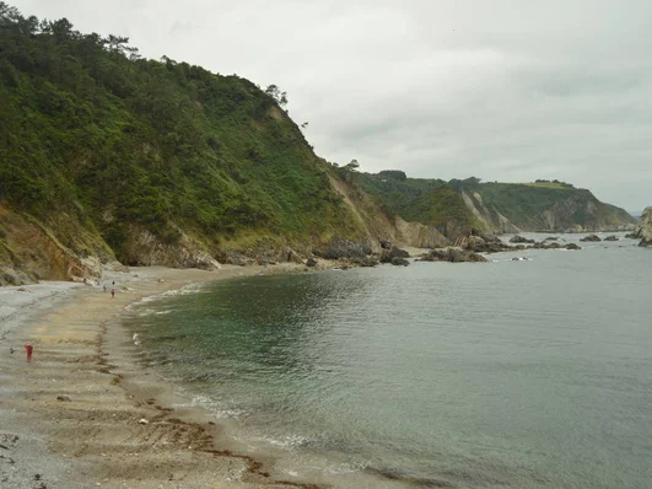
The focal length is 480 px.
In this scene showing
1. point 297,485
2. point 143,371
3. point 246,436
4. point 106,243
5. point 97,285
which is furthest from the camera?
point 106,243

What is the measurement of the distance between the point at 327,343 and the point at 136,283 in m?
33.1

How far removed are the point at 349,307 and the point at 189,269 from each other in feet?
110

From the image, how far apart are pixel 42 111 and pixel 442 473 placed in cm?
8316

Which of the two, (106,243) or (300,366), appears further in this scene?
(106,243)

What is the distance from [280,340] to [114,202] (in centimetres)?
5142

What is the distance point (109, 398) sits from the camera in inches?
768

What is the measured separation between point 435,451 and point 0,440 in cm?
1324

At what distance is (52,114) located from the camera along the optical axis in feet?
253

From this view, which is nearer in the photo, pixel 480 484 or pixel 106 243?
pixel 480 484

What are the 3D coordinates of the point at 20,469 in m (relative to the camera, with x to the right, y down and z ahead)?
(-7.61, 5.62, 12.26)

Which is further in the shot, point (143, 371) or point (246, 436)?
point (143, 371)

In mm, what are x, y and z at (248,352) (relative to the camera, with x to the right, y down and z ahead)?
(-4793, 6687, 30201)

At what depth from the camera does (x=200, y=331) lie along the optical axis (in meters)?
35.5

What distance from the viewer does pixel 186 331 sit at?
35190 millimetres

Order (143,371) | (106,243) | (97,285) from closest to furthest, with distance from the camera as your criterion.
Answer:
(143,371)
(97,285)
(106,243)

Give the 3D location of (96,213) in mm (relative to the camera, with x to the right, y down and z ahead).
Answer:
(-33812, -4596, 72256)

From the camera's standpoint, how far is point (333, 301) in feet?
170

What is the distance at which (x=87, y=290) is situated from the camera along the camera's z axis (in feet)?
156

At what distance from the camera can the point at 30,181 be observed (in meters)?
53.0

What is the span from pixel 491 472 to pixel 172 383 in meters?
14.8

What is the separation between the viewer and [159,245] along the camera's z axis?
74213 millimetres

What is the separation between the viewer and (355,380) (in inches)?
977
